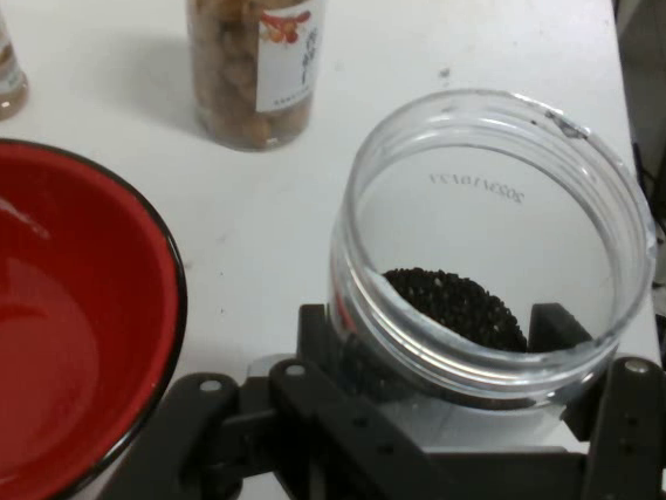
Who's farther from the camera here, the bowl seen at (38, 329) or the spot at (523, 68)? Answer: The spot at (523, 68).
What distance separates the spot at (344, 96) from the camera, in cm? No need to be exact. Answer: 40 centimetres.
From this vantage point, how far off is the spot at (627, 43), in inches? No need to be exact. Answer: 50 inches.
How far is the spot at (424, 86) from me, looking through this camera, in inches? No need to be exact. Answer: 16 inches.
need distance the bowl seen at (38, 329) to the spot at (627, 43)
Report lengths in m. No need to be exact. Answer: 1.24 metres.
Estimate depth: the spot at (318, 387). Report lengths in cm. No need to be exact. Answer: 13 centimetres.
